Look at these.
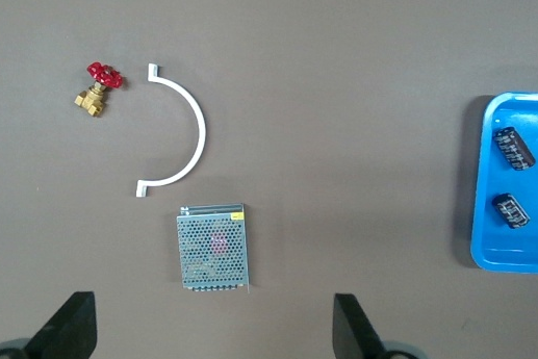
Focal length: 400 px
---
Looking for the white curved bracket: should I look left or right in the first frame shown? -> left
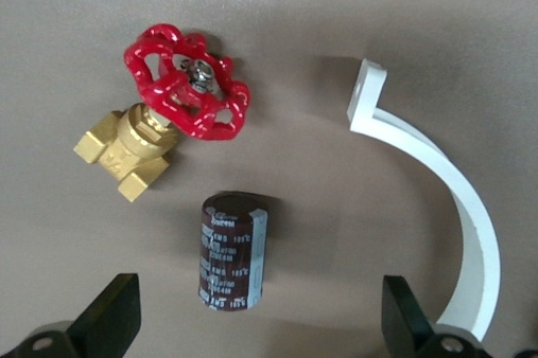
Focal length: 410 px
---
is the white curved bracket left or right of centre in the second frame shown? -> right
